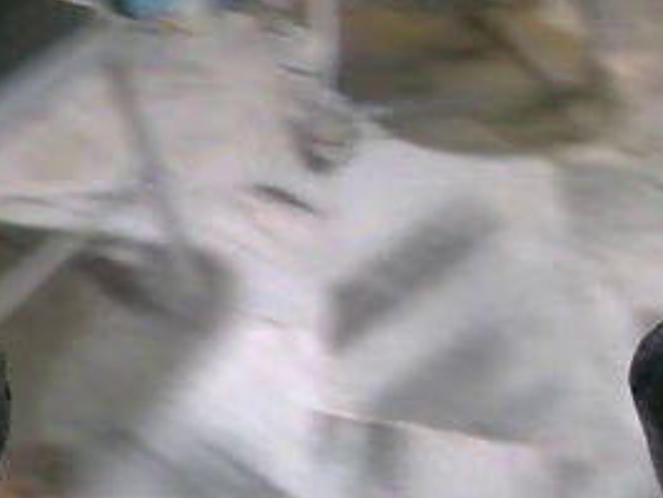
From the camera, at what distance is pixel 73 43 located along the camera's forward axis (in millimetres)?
955

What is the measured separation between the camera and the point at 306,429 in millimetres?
1067

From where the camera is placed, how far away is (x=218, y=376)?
1122 mm

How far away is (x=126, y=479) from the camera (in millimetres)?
1004

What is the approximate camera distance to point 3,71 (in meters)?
0.899

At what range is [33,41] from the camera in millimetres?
945

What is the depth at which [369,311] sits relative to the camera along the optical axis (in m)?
1.217
